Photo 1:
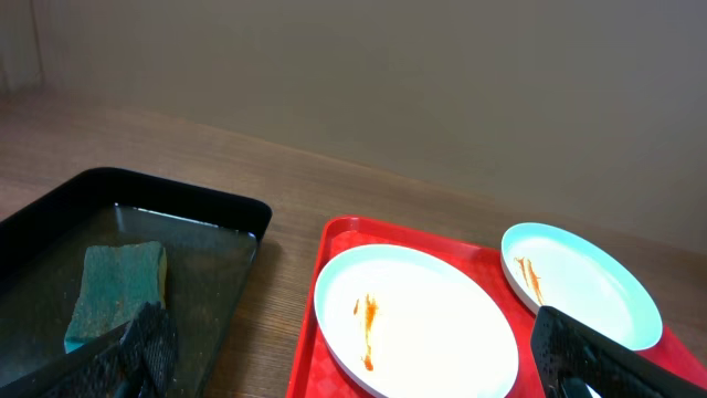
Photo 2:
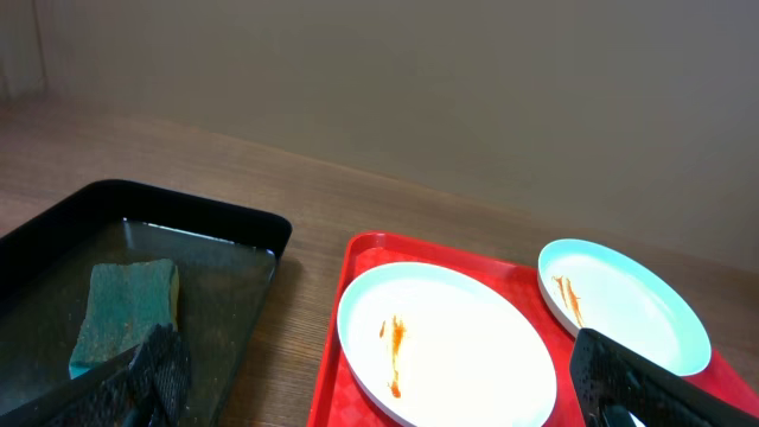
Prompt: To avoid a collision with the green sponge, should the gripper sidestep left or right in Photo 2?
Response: right

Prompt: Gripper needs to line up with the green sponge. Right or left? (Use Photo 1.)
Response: left

